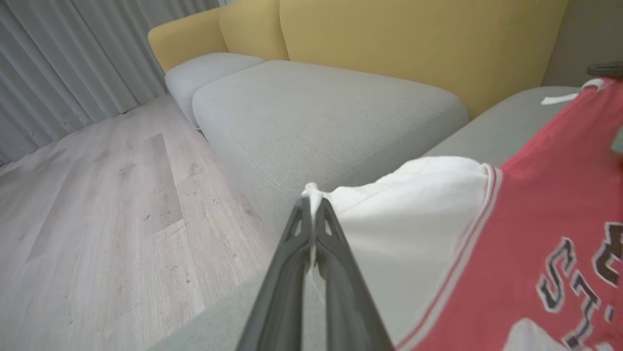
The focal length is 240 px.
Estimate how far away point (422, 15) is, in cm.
63.1
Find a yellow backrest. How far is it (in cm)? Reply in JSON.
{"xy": [470, 47], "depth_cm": 57.3}
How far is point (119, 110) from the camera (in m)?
2.701
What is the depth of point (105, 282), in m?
0.822
